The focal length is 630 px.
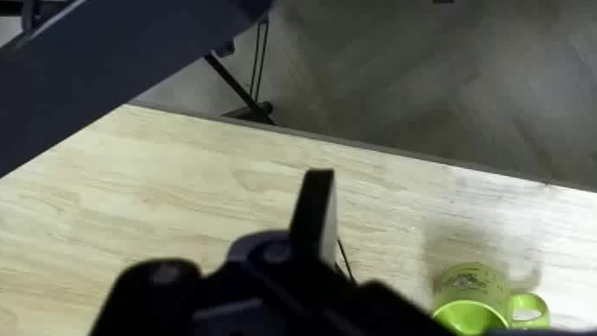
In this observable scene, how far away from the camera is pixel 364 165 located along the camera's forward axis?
691mm

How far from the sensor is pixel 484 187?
65.2cm

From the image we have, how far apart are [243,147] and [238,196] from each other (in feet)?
0.195

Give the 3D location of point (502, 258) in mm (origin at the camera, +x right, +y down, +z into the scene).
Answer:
(219, 98, 664)

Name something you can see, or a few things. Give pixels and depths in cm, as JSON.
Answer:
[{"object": "mug", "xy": [477, 287], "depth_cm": 61.7}]

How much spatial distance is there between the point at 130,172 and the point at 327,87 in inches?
27.41

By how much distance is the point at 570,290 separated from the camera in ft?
2.125

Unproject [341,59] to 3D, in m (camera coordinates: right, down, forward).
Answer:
(0.096, -0.241, 1.382)

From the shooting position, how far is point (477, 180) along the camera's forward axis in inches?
25.71

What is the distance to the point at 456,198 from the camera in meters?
0.665

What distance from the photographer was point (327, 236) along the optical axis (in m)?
0.138

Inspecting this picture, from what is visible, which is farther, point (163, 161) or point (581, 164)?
point (581, 164)

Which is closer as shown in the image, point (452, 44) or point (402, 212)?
point (402, 212)

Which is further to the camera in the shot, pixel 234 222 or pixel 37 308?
pixel 37 308

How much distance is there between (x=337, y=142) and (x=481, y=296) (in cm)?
22.5

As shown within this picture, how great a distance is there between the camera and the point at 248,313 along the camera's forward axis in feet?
0.383

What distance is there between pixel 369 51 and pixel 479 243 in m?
0.768

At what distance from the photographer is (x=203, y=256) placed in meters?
0.783
